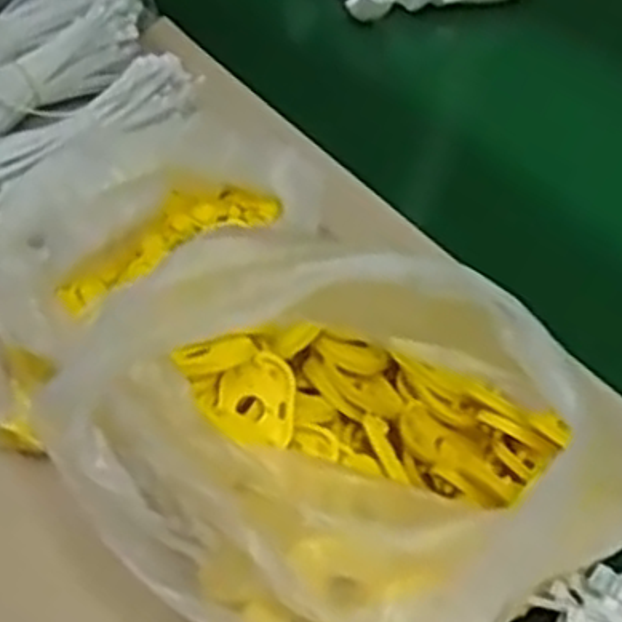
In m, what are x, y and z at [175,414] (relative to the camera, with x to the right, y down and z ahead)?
(-0.060, 0.044, 0.457)

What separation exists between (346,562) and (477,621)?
2.35 inches

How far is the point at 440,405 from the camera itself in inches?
21.13

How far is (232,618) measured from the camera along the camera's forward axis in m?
0.448

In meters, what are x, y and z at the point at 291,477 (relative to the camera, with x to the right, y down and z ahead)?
(-0.009, 0.070, 0.459)

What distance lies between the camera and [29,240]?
0.565 metres

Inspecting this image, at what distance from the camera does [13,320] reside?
0.569 m

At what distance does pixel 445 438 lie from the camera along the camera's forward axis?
539mm

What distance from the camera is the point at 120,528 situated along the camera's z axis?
43.8 cm

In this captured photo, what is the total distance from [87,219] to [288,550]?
0.735ft

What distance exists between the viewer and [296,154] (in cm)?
65.4

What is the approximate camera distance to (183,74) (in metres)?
0.697

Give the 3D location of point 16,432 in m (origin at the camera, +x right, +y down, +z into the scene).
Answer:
(-0.152, 0.062, 0.536)

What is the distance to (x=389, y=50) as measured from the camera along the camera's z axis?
2.886ft
